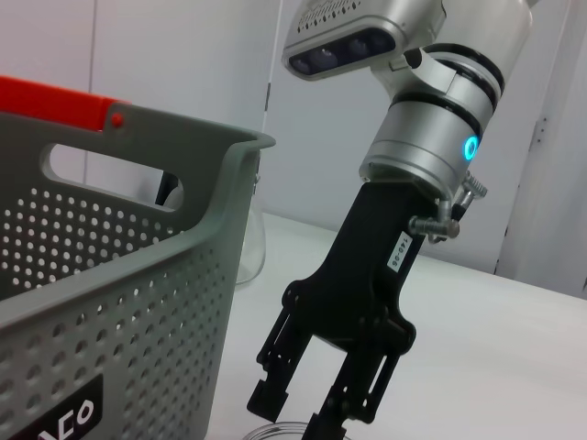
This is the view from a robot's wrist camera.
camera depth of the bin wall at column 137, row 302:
0.213 m
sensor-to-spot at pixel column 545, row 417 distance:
0.449 m
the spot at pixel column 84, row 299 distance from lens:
0.180 m
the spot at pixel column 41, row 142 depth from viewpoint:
0.387 m
